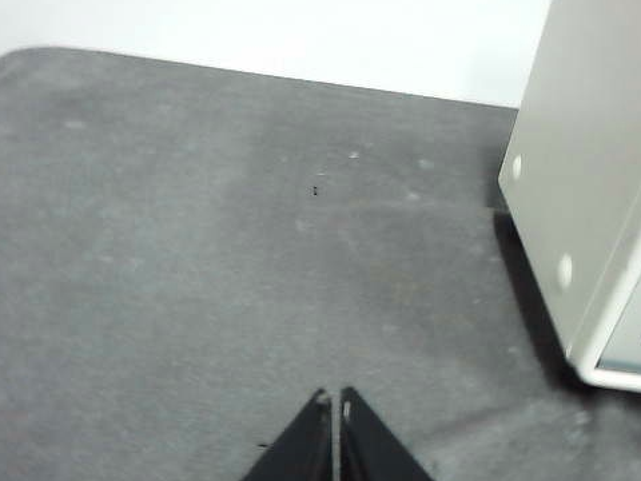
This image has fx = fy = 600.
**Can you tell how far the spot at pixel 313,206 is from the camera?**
Approximately 0.444 m.

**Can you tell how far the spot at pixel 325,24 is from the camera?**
Approximately 0.673 m.

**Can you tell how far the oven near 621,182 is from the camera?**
Approximately 0.253 m.

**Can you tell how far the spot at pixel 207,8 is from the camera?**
Approximately 0.672 m.

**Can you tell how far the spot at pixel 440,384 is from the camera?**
Approximately 0.298 m.

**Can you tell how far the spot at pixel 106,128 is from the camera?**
Approximately 0.519 m.

